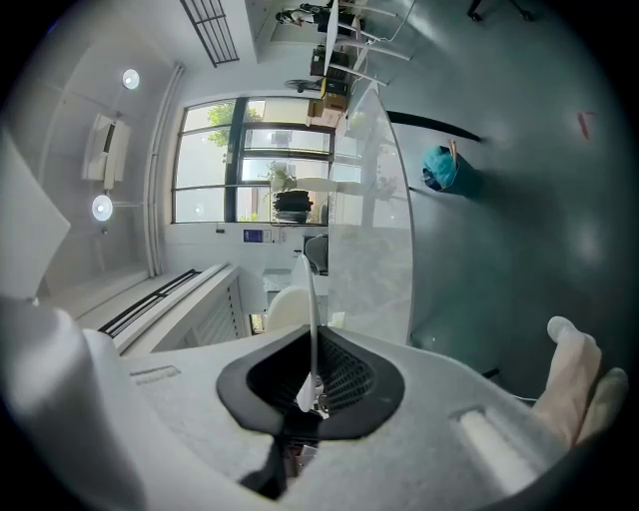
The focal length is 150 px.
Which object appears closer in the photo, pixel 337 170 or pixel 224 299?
pixel 337 170

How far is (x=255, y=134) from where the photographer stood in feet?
10.260

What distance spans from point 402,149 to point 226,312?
176.61 inches

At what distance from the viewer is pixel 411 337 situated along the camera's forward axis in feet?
3.416

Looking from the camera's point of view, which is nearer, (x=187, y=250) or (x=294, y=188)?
(x=294, y=188)

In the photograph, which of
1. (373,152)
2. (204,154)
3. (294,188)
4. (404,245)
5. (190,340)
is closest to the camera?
(404,245)

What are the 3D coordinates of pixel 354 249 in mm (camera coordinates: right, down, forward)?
(140, -17, 540)

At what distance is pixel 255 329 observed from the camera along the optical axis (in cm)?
432.7

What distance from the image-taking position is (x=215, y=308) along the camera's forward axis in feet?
9.203

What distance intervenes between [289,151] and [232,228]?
235.8 cm

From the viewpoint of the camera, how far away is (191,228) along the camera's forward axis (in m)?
3.188

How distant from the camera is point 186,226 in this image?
315.8 cm

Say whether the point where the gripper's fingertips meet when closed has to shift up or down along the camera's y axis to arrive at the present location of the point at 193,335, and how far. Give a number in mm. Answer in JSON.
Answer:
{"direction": "down", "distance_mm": 1159}

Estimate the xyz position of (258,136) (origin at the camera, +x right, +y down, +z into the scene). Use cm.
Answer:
(-148.3, -299.3, 315.3)

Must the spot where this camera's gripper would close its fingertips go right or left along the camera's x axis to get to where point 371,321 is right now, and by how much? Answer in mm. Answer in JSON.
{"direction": "right", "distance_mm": 165}

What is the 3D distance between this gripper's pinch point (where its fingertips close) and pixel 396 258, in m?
0.269

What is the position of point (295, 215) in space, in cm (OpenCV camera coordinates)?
(-46.2, -83.3, 319.8)

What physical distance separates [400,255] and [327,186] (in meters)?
0.593

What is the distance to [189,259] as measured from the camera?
3348mm

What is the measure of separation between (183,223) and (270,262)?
2635 millimetres

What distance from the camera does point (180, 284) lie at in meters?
2.622

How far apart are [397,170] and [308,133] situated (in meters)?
4.207

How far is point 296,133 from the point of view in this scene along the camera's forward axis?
128.30 inches

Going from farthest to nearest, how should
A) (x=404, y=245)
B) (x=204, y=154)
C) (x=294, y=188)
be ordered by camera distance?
1. (x=204, y=154)
2. (x=294, y=188)
3. (x=404, y=245)

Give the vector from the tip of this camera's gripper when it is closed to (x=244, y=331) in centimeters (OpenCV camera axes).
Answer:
(-211.9, 225.4, 382.3)

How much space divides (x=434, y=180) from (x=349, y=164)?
1.445 feet

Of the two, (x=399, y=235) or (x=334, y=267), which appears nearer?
(x=399, y=235)
